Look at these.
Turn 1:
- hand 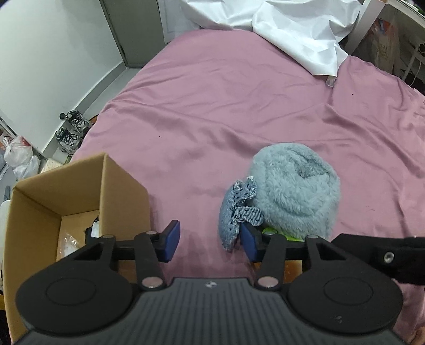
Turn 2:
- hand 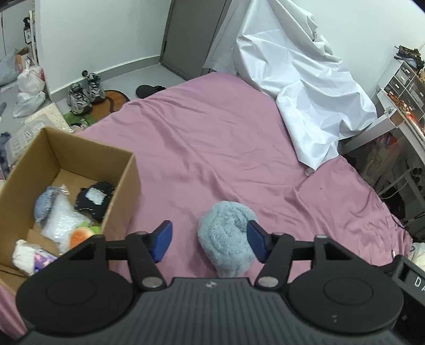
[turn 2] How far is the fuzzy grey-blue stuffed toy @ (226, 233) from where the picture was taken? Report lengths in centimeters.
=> about 21.2 centimetres
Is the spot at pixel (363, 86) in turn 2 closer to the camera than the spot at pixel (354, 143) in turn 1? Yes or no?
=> no
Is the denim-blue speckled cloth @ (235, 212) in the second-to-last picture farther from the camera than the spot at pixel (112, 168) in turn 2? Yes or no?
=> no
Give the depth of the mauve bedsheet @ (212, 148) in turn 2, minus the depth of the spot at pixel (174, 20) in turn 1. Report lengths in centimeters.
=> -15.4 centimetres
